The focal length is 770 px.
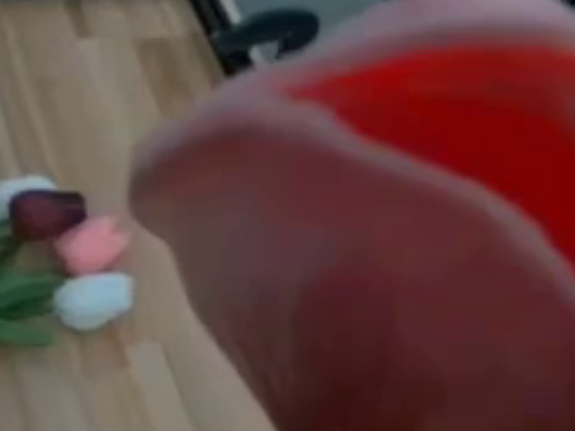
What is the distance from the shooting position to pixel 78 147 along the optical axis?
581 millimetres

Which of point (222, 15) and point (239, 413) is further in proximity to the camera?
point (222, 15)

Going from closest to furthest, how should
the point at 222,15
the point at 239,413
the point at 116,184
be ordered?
the point at 239,413 → the point at 116,184 → the point at 222,15

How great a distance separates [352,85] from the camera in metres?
0.07

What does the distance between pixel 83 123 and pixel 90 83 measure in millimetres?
41

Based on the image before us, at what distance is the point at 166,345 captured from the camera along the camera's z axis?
51.1 centimetres

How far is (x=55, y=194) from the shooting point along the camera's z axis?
0.51 m

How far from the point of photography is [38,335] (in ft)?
1.60

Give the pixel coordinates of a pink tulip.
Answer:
(564, 248)

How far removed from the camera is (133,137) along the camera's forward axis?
597 millimetres

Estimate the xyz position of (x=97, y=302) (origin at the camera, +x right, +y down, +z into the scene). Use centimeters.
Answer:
(-11.5, 5.4, 49.2)

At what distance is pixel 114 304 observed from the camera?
496 mm

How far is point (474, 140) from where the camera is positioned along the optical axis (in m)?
0.07

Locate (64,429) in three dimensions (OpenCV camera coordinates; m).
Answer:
(-0.128, 0.125, 0.468)

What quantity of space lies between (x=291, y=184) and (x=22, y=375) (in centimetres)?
45.2

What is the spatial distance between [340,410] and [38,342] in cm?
45.1

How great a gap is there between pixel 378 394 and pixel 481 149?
0.079 feet
